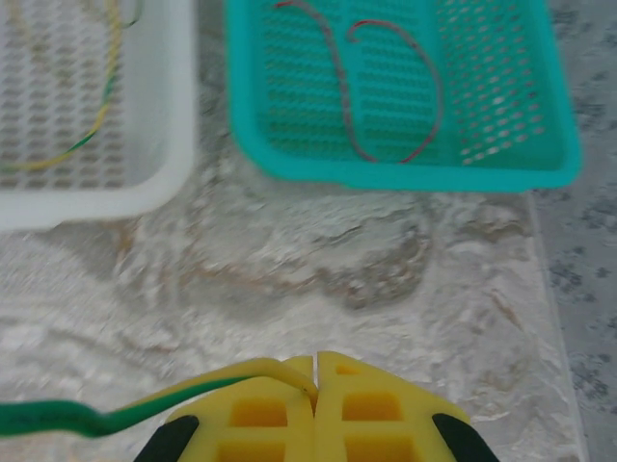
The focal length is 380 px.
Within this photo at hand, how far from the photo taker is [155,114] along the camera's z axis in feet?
0.77

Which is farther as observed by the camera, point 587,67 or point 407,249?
point 587,67

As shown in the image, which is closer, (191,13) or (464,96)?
(191,13)

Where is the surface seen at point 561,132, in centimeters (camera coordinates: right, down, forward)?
(19.3, -7.6, 28.6)

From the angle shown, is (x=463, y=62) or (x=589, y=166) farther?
(x=589, y=166)

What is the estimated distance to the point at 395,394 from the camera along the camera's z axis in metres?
0.07

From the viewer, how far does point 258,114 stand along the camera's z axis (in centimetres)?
31.8

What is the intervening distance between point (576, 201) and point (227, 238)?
388 mm

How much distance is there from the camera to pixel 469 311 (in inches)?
13.65

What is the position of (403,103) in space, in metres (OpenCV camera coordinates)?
(0.092, -0.126, 0.370)

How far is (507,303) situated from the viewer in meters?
0.36

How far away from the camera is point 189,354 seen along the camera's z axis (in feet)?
0.87

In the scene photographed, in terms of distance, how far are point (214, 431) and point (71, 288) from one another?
239 millimetres

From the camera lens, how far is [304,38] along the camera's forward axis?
0.35m

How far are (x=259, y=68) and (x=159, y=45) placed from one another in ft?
0.38

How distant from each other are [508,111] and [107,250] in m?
0.34

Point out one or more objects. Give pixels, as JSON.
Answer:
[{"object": "red cable", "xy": [441, 96]}]

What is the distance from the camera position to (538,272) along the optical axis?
38.3cm
